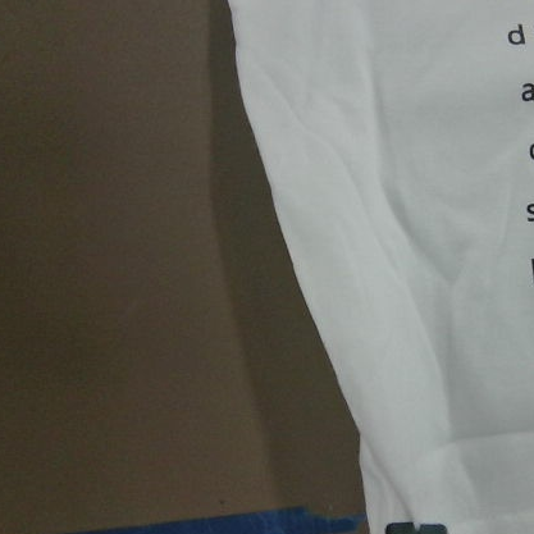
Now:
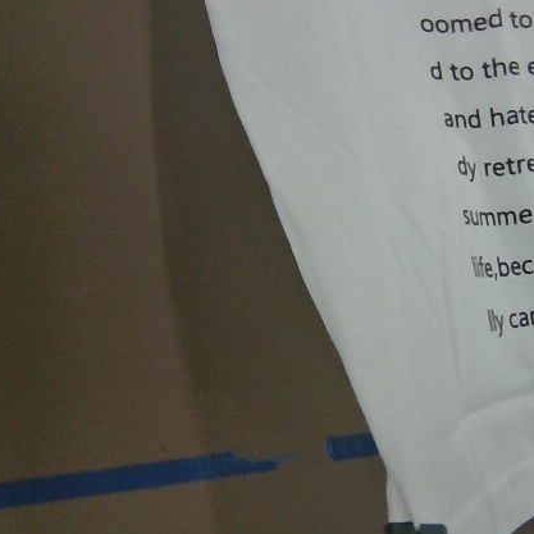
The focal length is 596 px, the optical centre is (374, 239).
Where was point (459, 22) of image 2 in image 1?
out of view
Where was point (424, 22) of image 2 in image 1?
out of view
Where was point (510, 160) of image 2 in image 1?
out of view
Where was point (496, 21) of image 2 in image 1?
out of view
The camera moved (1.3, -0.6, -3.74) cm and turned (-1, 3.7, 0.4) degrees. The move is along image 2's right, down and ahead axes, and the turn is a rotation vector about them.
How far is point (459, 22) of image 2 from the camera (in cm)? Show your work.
Same point in image 1: out of view, so can't triangulate
Depth by eye: about 26.0 cm
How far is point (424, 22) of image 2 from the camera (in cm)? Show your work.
Same point in image 1: out of view, so can't triangulate
Depth by eye: about 25.8 cm
